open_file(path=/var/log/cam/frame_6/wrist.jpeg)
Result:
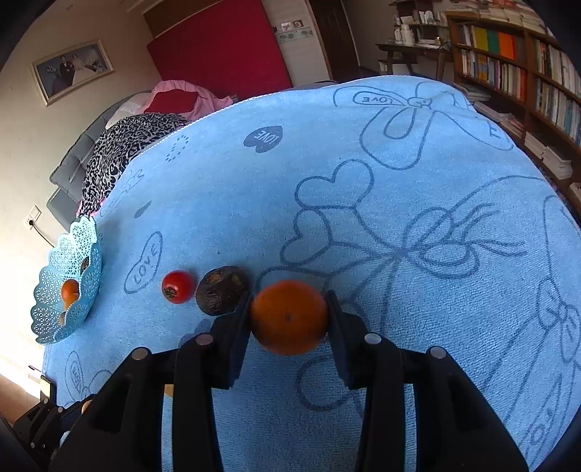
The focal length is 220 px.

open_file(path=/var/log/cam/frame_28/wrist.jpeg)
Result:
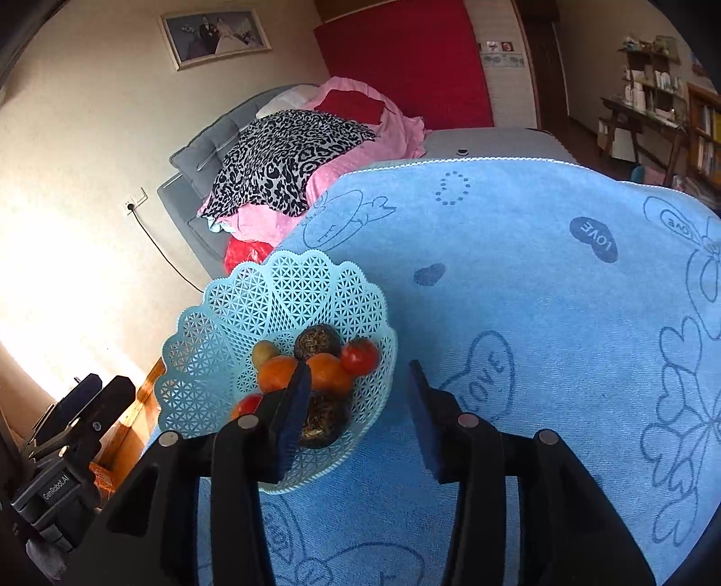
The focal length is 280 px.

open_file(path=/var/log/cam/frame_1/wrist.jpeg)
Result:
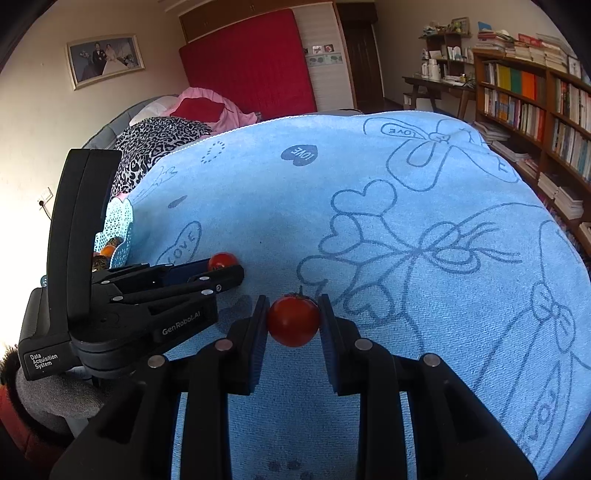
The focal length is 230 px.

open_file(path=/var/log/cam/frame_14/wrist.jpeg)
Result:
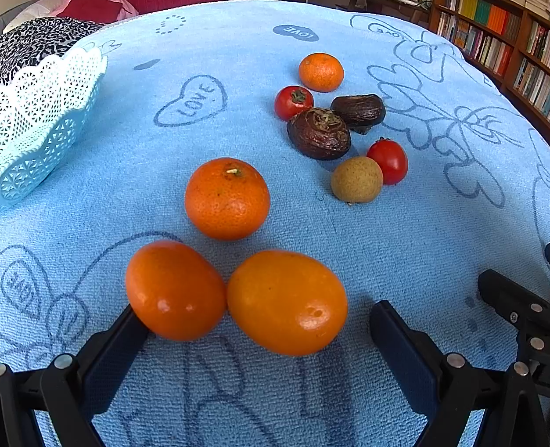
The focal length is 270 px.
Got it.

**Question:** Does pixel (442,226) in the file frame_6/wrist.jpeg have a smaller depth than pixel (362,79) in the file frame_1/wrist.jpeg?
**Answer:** yes

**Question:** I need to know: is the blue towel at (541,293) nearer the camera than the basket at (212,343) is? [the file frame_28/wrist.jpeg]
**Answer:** yes

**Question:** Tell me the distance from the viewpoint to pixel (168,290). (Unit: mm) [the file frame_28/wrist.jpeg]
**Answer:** 1467

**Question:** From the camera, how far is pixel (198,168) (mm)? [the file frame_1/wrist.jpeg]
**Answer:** 417

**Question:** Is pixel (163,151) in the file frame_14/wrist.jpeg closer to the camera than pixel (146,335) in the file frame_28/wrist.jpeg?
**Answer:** yes

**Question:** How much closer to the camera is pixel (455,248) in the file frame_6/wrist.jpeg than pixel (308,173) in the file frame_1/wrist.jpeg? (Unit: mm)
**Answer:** 176

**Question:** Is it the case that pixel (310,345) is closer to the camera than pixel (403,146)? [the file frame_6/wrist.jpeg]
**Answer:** yes

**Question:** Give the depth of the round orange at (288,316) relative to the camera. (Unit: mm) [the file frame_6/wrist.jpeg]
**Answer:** 99

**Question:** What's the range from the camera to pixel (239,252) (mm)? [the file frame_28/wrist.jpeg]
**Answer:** 1414

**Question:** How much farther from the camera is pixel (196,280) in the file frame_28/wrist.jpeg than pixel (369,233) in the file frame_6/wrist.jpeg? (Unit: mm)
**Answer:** 1488

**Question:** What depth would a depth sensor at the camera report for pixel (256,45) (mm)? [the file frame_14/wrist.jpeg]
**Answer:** 281

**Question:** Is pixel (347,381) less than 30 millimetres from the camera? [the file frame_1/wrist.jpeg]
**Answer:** no

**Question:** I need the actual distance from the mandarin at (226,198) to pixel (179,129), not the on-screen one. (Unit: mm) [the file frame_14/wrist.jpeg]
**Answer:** 103

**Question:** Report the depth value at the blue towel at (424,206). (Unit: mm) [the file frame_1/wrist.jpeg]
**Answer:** 212

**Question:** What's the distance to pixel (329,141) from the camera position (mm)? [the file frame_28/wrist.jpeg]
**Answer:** 1088

